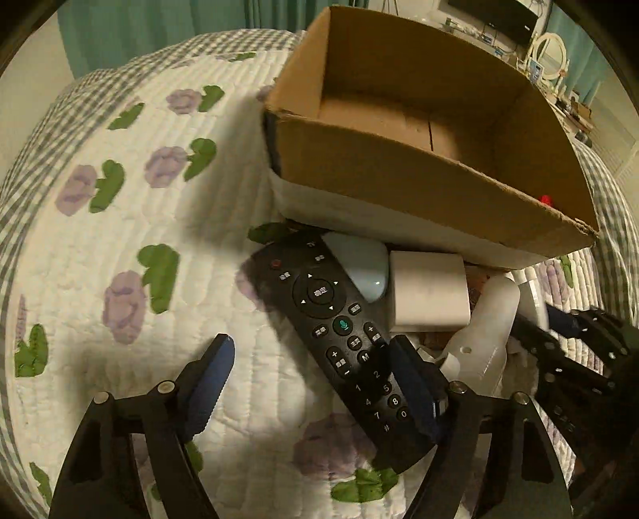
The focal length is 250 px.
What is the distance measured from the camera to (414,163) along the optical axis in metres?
0.080

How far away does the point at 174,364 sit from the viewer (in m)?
0.115

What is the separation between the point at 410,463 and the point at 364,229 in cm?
13.6

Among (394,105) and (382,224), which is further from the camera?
(394,105)

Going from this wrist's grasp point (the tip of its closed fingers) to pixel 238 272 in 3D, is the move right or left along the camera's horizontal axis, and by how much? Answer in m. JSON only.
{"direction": "left", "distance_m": 0.042}

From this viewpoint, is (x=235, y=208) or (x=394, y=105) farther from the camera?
(x=394, y=105)

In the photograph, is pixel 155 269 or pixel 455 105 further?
pixel 455 105

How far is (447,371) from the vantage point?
0.329 feet

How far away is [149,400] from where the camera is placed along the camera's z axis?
6.2 centimetres

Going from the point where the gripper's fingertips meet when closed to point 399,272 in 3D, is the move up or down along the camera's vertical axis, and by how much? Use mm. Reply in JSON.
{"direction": "up", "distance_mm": 35}

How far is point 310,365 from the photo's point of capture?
124 mm

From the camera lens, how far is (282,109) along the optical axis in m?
0.076

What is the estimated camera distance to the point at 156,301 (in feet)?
0.409

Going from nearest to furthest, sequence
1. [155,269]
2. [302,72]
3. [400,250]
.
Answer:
[302,72]
[155,269]
[400,250]

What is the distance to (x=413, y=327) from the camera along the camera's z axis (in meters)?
0.133

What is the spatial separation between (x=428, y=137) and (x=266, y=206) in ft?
0.595

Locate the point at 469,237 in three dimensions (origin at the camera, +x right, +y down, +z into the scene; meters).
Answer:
(0.091, -0.020, 0.117)

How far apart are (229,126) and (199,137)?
0.096ft

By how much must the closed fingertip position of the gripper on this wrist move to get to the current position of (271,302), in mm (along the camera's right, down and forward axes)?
(-21, -18, 7)

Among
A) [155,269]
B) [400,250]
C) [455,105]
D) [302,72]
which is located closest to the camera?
[302,72]

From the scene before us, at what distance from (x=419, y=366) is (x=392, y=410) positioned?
38 millimetres

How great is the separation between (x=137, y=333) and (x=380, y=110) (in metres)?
0.286

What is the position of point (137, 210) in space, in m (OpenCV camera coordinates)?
(-0.129, -0.047, 0.147)

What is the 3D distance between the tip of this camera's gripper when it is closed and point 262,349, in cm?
2.6

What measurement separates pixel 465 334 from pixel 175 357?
165mm

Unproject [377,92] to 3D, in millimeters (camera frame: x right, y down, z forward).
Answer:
(73, -196, 207)

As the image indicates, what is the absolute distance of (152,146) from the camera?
164 mm
